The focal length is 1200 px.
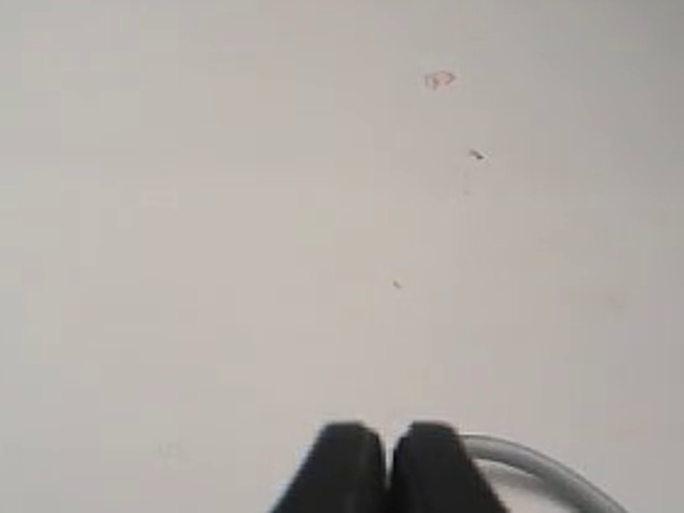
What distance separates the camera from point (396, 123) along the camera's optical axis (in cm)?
53.4

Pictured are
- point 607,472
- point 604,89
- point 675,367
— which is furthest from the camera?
point 604,89

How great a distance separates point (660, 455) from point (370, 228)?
14.8 centimetres

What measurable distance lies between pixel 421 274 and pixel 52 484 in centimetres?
15.6

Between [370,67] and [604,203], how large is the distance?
149 mm

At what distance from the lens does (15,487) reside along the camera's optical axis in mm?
349

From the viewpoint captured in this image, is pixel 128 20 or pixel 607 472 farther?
pixel 128 20

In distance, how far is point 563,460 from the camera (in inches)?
14.43

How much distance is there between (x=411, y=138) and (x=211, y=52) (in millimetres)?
121

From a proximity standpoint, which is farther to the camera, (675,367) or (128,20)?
(128,20)

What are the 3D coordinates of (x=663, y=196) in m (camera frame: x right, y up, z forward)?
(0.132, 0.025, 0.493)

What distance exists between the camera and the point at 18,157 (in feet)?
1.630

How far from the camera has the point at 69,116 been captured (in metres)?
0.527

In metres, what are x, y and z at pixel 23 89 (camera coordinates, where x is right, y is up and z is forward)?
(-0.143, 0.075, 0.544)

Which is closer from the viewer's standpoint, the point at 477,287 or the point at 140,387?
the point at 140,387

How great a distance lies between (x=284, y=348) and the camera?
404mm

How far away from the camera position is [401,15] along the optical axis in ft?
2.060

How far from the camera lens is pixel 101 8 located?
0.617m

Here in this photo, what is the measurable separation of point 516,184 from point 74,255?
18.0 centimetres

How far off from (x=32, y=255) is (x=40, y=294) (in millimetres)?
25

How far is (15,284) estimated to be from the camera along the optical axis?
0.427 m

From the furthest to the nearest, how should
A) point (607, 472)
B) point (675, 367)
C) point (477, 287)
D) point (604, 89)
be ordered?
1. point (604, 89)
2. point (477, 287)
3. point (675, 367)
4. point (607, 472)

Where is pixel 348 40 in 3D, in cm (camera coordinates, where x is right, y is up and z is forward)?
(0.3, 10.8, 60.1)
